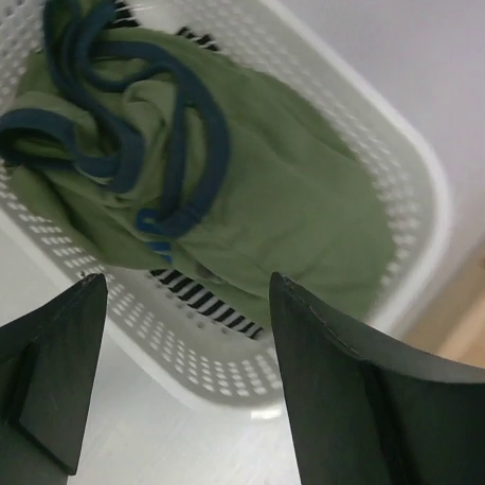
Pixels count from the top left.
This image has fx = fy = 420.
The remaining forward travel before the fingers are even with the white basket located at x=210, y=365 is 4cm.
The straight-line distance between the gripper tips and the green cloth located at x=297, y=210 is 15cm.
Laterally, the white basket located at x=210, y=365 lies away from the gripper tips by 2cm to the right.
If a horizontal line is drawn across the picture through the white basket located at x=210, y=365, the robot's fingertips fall above it.
